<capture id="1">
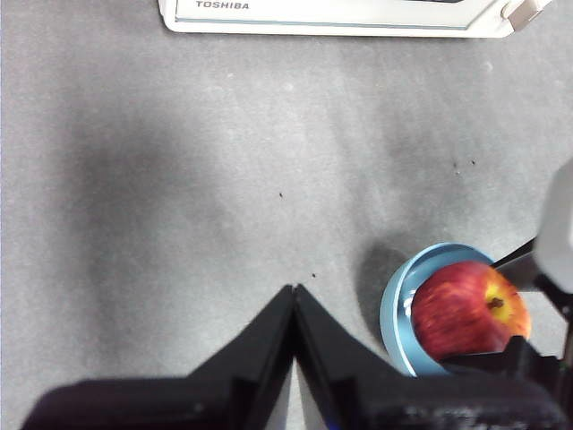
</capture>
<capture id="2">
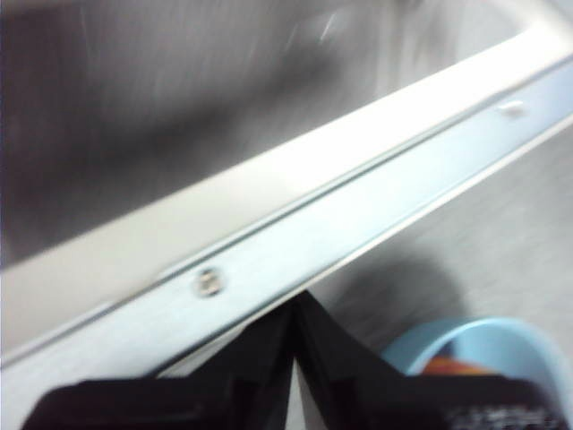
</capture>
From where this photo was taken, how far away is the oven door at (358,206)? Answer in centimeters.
Somewhere near 11.5 cm.
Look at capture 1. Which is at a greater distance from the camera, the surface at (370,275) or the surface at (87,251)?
It would be the surface at (370,275).
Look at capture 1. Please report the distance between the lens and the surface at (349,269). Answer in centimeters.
I'd say 34.7 cm.
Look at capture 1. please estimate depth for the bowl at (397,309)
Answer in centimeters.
Depth: 32.8 cm.
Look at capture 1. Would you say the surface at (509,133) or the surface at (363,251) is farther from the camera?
My answer is the surface at (509,133).
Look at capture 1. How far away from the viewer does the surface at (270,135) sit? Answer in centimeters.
Around 35.4 cm.
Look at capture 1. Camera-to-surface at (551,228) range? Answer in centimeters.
I'd estimate 20.8 cm.
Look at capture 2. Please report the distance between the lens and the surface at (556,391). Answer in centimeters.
21.8 cm, roughly.
